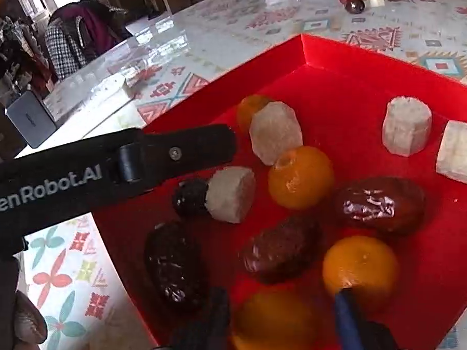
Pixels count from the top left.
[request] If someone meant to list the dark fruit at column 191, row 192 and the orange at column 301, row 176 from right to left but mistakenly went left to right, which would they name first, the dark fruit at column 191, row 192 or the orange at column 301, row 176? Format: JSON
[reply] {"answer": "the dark fruit"}
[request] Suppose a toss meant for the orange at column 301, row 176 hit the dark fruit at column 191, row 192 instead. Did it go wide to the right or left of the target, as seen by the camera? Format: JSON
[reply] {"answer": "left"}
